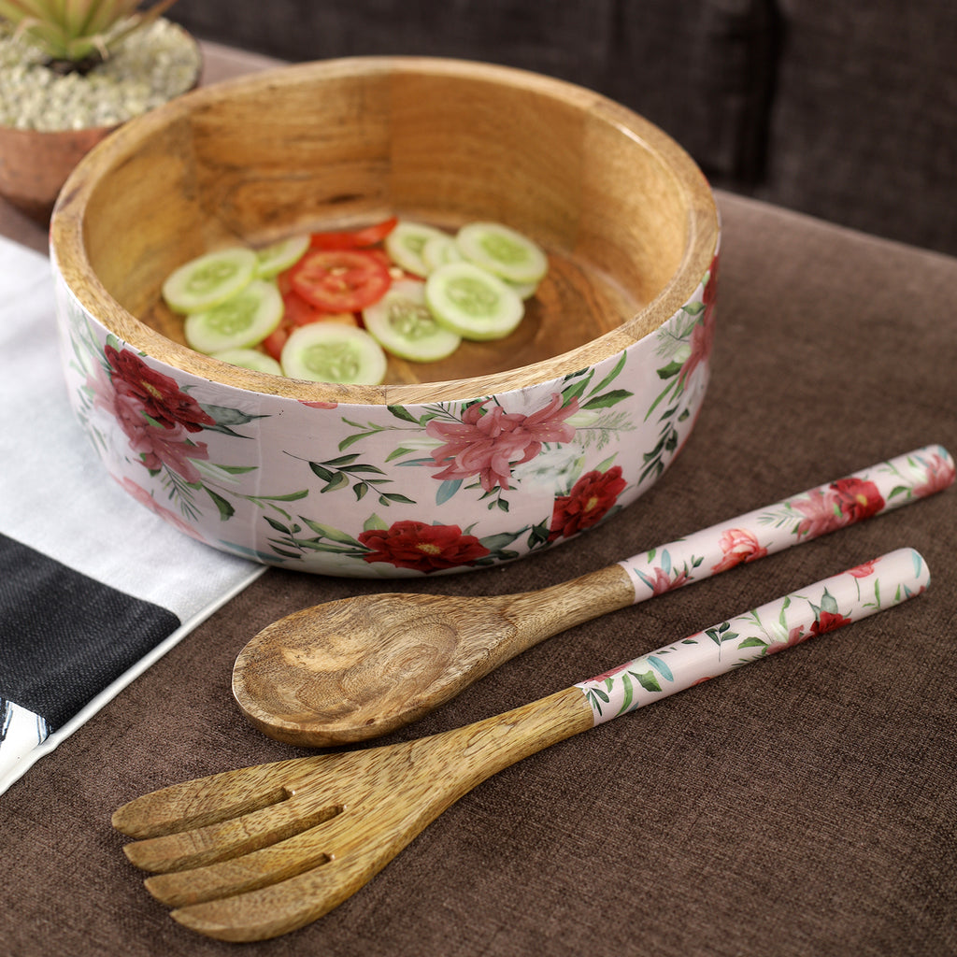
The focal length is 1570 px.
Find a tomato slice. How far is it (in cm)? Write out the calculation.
Location: (340, 278)
Opposite edges: (290, 277), (391, 280)
Size in the image = √((391 - 290)² + (280 - 277)²) = 101 px
True size ≈ 4.2 cm
Depth = focal length × true size / size in the image = 1570 × 4.2 / 101 = 65.3 cm
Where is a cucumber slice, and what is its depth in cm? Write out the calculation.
Location: (333, 355)
Opposite edges: (282, 349), (385, 361)
Size in the image = √((385 - 282)² + (361 - 349)²) = 104 px
True size ≈ 4.0 cm
Depth = focal length × true size / size in the image = 1570 × 4.0 / 104 = 60.4 cm
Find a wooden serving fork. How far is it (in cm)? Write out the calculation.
Location: (400, 790)
Opposite edges: (148, 887), (922, 565)
Size in the image = √((922 - 148)² + (887 - 565)²) = 838 px
True size ≈ 26.2 cm
Depth = focal length × true size / size in the image = 1570 × 26.2 / 838 = 49.1 cm
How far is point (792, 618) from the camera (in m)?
0.540
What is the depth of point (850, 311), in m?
0.693
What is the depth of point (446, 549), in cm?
54.3
